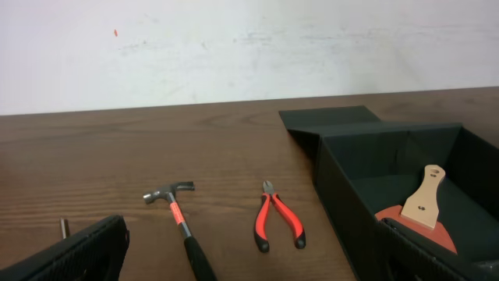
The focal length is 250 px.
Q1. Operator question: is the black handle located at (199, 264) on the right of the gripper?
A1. no

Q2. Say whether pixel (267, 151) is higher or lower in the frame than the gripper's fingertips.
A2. higher

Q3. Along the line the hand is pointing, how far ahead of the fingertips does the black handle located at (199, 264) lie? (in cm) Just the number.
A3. 10.1

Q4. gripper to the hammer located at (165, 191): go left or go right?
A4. left

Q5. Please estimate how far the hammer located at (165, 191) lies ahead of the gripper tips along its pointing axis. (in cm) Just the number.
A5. 20.8

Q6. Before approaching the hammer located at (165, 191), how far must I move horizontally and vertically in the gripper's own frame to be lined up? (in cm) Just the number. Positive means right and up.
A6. (-11.7, -14.1)

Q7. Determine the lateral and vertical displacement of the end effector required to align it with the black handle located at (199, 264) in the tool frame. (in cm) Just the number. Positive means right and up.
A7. (-5.1, -15.0)

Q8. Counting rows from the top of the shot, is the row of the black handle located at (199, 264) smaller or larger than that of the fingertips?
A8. larger

